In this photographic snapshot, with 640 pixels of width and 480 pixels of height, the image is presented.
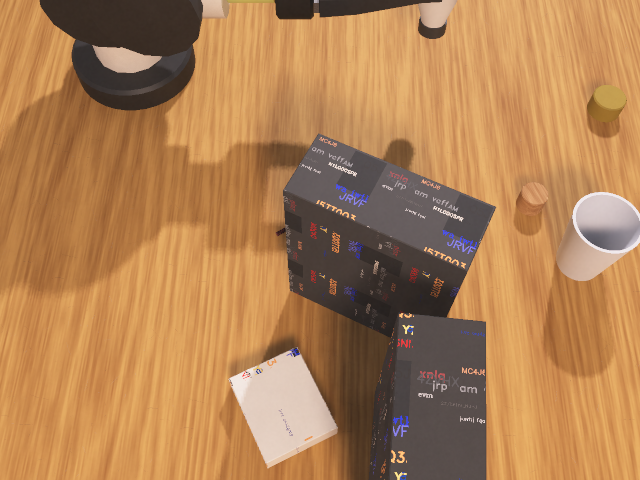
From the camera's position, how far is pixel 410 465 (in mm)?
438

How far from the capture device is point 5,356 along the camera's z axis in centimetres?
68.2

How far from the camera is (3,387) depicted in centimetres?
66.8

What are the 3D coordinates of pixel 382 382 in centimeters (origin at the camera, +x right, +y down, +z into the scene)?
(5.2, 11.8, 57.7)

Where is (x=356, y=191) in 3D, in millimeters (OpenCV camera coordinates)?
(29, -38, 544)

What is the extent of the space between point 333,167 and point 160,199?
0.284 m

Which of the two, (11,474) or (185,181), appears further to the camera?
(185,181)

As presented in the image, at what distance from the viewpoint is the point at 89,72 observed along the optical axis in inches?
31.73

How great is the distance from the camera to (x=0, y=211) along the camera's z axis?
75.9 cm

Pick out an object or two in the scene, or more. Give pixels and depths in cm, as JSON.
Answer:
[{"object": "cup", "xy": [601, 229], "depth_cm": 71.6}]

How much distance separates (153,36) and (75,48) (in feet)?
0.573

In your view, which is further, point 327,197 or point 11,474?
point 11,474

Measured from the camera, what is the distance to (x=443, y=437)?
447 millimetres

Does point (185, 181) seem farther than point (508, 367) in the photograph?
Yes

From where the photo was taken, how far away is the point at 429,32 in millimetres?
744

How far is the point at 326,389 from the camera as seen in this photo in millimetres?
670

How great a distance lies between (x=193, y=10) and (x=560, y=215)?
441 millimetres

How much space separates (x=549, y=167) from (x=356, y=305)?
297 mm
